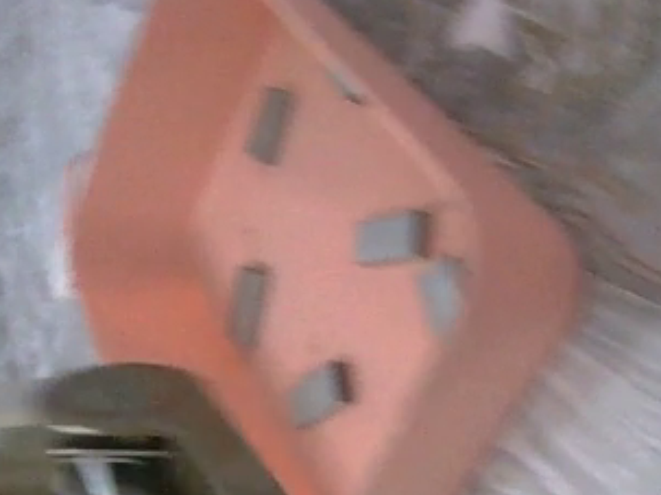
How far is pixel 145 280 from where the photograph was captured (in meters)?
0.319

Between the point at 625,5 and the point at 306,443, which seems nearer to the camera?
the point at 625,5

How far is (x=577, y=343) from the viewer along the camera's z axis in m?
0.183

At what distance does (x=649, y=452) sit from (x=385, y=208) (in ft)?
0.340

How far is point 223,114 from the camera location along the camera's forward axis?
31.3cm

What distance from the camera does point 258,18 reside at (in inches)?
11.65

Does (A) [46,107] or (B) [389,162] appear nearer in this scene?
(B) [389,162]

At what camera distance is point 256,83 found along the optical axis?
307 mm

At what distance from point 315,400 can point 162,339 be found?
0.068 m

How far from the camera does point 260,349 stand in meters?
0.286

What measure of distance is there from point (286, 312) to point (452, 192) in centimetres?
12.3

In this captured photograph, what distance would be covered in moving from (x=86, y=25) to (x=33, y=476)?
14.80 inches

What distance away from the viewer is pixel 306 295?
26.7cm

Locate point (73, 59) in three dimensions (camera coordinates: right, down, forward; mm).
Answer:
(-136, -101, 478)

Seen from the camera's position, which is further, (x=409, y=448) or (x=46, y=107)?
(x=46, y=107)

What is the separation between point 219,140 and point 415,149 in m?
0.159

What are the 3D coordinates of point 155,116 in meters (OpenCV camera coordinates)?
(-0.060, -0.046, 0.306)

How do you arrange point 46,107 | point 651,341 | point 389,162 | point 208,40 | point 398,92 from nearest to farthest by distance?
point 651,341, point 398,92, point 389,162, point 208,40, point 46,107

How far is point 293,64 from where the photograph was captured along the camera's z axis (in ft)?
0.949

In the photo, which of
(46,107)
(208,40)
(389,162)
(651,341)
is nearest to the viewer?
(651,341)

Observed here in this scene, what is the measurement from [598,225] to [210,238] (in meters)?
0.174

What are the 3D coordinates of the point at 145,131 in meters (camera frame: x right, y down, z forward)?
(-0.064, -0.041, 0.308)

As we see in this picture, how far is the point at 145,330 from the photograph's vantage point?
297 millimetres
